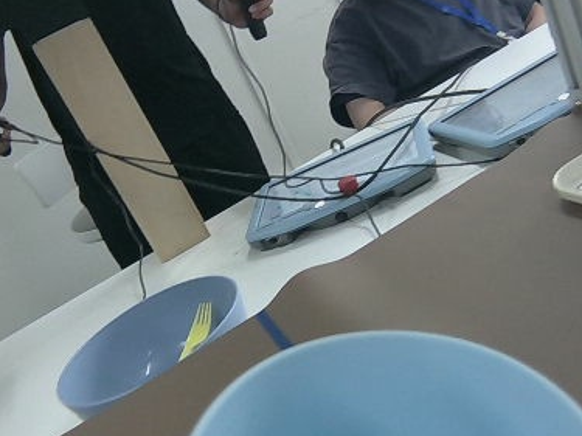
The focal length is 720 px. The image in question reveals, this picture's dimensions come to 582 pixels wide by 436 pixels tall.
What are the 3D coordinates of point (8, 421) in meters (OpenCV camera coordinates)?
(-0.354, 0.256, 0.931)

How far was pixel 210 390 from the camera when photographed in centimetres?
55.5

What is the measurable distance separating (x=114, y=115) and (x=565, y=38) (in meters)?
0.65

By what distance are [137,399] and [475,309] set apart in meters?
0.29

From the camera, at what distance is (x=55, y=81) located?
3.377ft

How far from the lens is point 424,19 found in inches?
54.82

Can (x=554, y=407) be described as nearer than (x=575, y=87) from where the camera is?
Yes

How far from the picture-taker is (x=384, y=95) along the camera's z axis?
4.549 ft

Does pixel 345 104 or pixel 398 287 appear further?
pixel 345 104

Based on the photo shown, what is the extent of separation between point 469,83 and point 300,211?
1.422ft

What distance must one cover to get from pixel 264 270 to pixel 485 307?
50.2 centimetres

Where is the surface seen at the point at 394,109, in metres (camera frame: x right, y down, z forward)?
(0.187, -0.195, 1.288)

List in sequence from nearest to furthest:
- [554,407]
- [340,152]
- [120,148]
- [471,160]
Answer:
[554,407] → [471,160] → [120,148] → [340,152]

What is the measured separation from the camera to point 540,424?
0.17 meters

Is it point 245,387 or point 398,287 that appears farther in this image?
point 398,287

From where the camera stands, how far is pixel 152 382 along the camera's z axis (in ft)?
2.00

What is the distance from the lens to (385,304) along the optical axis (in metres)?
0.54

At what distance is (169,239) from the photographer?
3.686 feet

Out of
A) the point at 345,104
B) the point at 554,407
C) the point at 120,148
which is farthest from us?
the point at 345,104

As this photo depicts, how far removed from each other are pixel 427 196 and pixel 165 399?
18.52 inches

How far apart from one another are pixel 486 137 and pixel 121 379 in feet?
1.72

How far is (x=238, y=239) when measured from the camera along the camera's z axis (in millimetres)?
1088

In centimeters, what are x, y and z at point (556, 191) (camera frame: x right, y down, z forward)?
(21.4, -2.1, 57.0)
